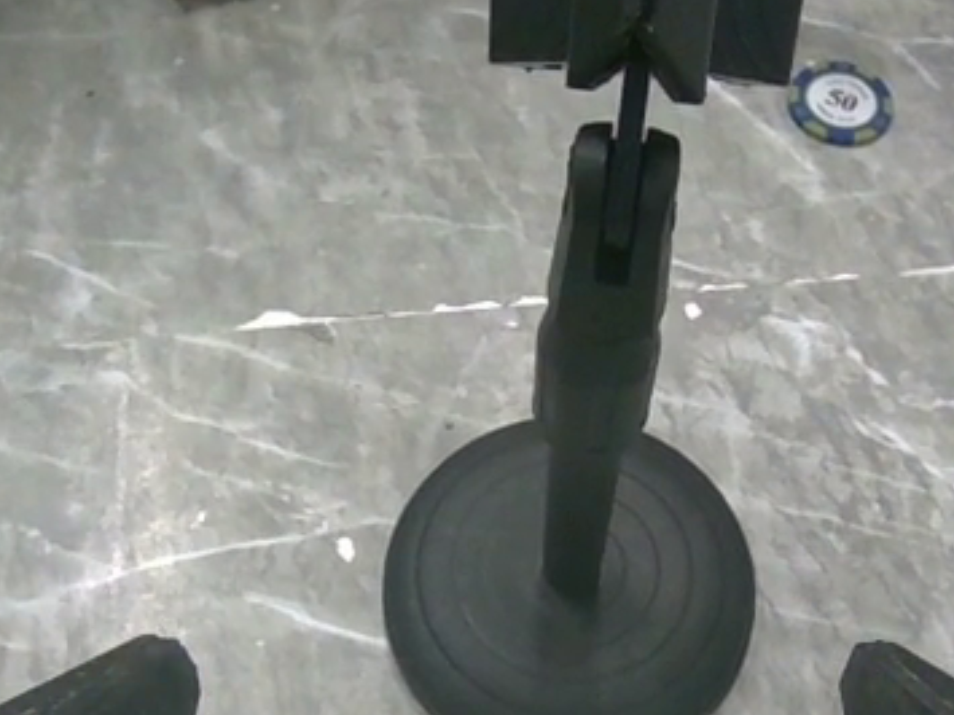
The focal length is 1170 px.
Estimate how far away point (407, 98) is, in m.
0.434
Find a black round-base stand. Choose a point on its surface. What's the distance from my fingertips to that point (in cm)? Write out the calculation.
Where the fingertips would meet: at (508, 674), depth ≈ 14.9 cm
Black round-base stand: at (568, 686), depth ≈ 32.7 cm
Ahead = object depth - fingertip depth = 32.7 - 14.9 = 17.8 cm
Right of the fingertips ≈ 1.0 cm
Down from the fingertips ≈ 2.6 cm
Distance = √(ahead² + right² + down²) = √(17.8² + 1.0² + 2.6²) = 18.0 cm
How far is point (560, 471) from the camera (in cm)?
26.5
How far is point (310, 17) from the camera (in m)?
0.451
